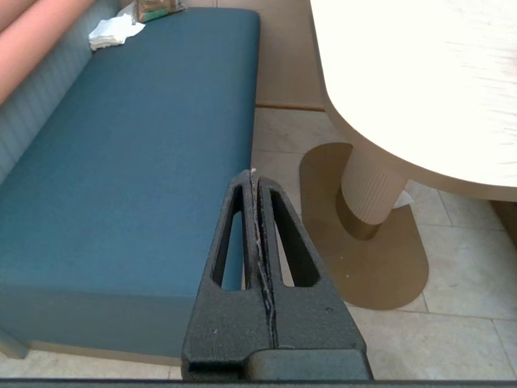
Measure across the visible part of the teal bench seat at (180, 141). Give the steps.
True size ≈ 113.1 cm
Endpoints: (39, 340), (259, 32)
Apparent size = sqrt((259 - 39)^2 + (340 - 32)^2) = 379 px
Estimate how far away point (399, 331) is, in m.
1.042
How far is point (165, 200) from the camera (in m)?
0.675
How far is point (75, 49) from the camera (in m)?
1.003
